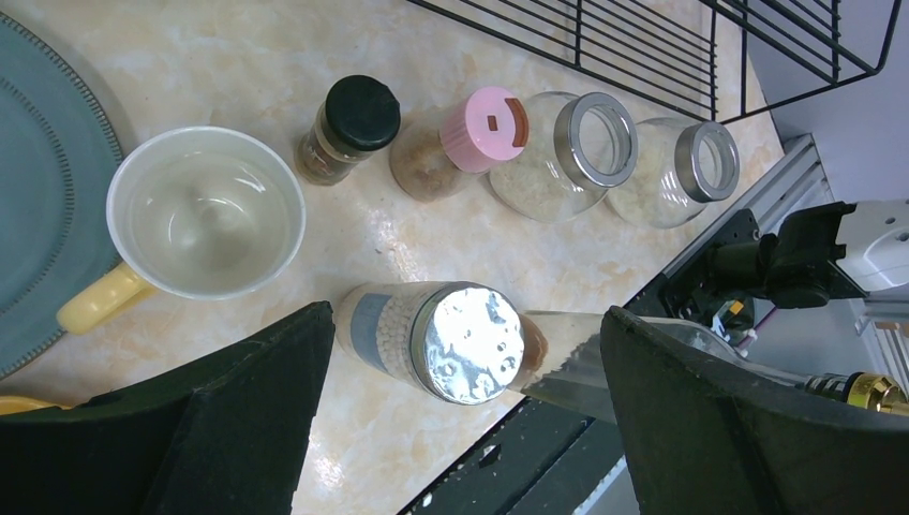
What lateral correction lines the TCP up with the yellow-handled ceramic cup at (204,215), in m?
0.167 meters to the left

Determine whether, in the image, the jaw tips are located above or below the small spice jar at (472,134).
below

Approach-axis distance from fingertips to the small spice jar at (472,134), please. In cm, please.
15.1 centimeters

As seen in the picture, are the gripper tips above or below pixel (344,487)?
above

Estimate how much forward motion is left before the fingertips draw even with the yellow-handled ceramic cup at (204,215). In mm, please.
131 millimeters

